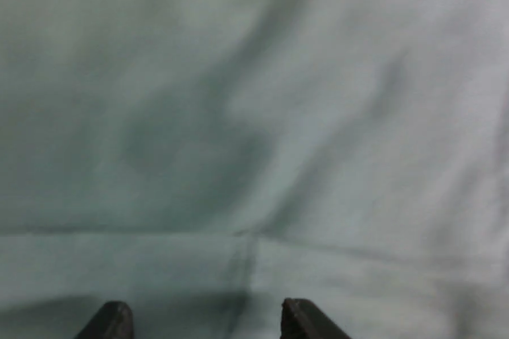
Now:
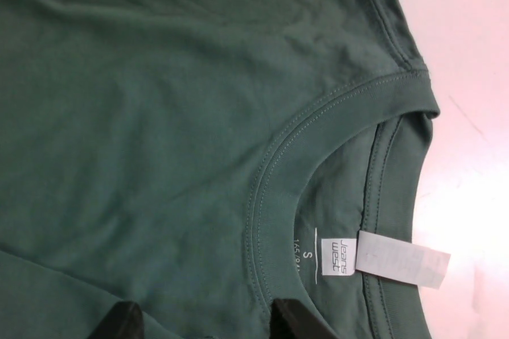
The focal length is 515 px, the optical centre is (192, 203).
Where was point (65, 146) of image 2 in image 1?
out of view
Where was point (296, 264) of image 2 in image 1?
out of view
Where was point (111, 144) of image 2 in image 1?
out of view
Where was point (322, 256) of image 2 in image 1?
out of view
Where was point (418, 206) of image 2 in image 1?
out of view
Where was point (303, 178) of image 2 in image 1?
out of view
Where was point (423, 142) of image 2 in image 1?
out of view
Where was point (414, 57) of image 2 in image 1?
out of view
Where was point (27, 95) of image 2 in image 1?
out of view
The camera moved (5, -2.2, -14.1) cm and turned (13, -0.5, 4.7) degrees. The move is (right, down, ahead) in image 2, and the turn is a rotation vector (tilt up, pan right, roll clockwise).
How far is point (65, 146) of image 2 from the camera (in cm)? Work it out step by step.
In image 1: out of view, so can't triangulate
Depth by eye ~ 27.8 cm
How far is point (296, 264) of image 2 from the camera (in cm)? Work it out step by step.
In image 1: out of view, so can't triangulate
Depth by eye ~ 28.2 cm
